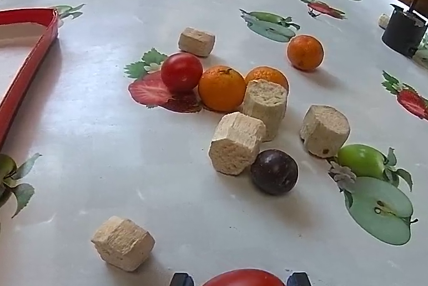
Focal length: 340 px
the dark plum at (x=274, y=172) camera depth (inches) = 7.4
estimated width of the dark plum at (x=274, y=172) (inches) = 1.1
